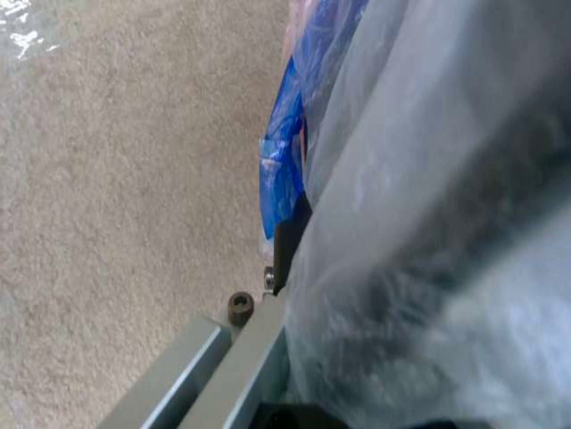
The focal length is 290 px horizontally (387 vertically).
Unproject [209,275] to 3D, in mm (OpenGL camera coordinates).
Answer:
(-78, -47, -300)

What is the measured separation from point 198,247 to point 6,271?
163mm

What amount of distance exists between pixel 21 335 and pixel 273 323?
29.5 centimetres

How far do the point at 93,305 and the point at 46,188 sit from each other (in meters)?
0.089

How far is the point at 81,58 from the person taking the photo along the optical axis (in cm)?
25.8

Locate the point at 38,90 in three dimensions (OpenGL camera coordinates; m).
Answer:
(-0.215, 0.081, -0.250)

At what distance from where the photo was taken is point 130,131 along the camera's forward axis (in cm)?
27.2

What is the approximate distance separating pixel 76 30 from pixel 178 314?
0.713ft

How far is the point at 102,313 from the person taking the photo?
0.896 feet

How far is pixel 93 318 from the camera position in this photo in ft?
0.889

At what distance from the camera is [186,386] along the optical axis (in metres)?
0.072

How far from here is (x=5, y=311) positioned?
0.252 m

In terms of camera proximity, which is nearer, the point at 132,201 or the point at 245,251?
the point at 132,201

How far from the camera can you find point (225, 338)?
0.085 metres

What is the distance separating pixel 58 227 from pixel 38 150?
0.173ft

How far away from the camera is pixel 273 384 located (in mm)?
79

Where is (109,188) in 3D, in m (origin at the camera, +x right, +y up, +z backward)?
(-0.164, 0.018, -0.269)

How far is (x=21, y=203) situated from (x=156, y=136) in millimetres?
121

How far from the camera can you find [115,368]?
0.914 ft
